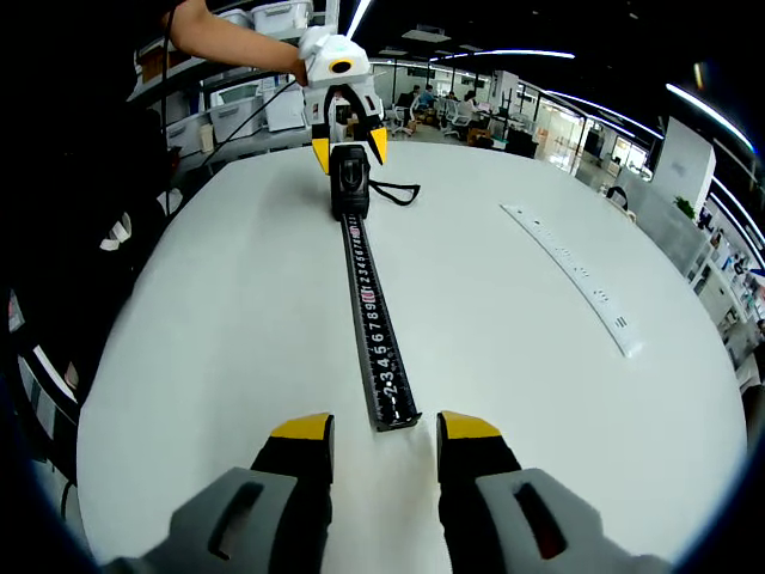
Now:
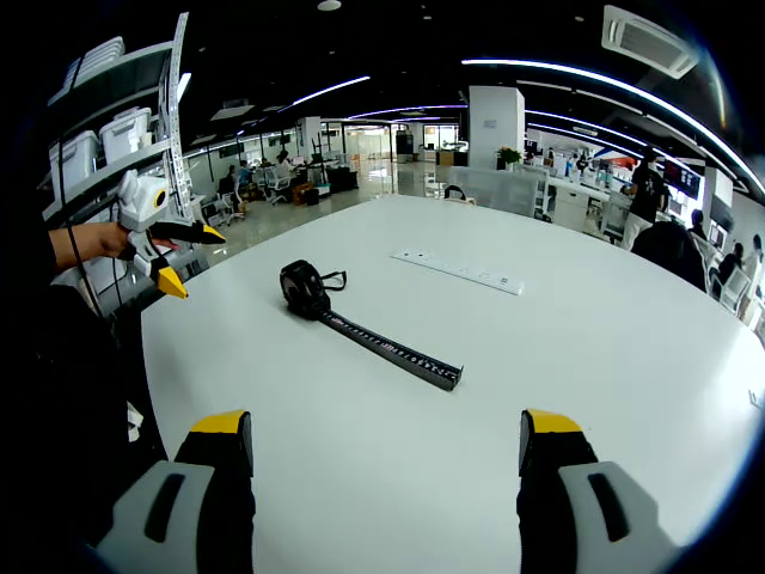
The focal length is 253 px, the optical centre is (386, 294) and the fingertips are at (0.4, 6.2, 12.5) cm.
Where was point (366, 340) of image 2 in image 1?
[356, 270]
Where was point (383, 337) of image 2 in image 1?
[377, 281]
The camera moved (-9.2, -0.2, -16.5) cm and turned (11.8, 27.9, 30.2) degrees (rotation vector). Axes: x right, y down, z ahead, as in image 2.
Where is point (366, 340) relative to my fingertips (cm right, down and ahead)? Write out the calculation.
Same point in image 1: (356, 270)
Lens distortion: small
Without the rotation = (356, 270) rotated by (-11.8, -27.9, -30.2) degrees = (221, 381)
Parallax in x = 221 - 366 = -145 px
Pixels from centre = 221 - 386 = -165 px
Depth = (focal length * move right - pixels from centre * move ahead) / parallax = (253 * (-9.2) - (-165) * (-16.5)) / (-145) = (-2327.6 - 2722.5) / (-145) = -5050.1 / (-145) = 34.8 cm
Right of the camera = (x - centre x) * depth / focal length = (366 - 386) * 34.8 / 253 = -2.8 cm
Down from the camera = (y - centre y) * depth / focal length = (340 - 294) * 34.8 / 253 = 6.3 cm
Offset = (right, down, depth) - fingertips = (-2.8, 6.3, 34.8) - (0.4, 6.2, 12.5) = (-3.2, 0.1, 22.3) cm
Between the fingers? no
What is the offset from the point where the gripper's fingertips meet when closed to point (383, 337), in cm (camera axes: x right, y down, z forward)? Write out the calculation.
Same point in image 1: (377, 281)
Lens distortion: small
Without the rotation = (377, 281) rotated by (-11.8, -27.9, -30.2) degrees = (254, 378)
Parallax in x = 254 - 383 = -129 px
Pixels from centre = 254 - 386 = -132 px
Depth = (focal length * move right - pixels from centre * move ahead) / parallax = (253 * (-9.2) - (-132) * (-16.5)) / (-129) = (-2327.6 - 2178) / (-129) = -4505.6 / (-129) = 34.9 cm
Right of the camera = (x - centre x) * depth / focal length = (383 - 386) * 34.9 / 253 = -0.4 cm
Down from the camera = (y - centre y) * depth / focal length = (337 - 294) * 34.9 / 253 = 5.9 cm
Offset = (right, down, depth) - fingertips = (-0.4, 5.9, 34.9) - (0.4, 6.2, 12.5) = (-0.8, -0.3, 22.4) cm
Between the fingers? no
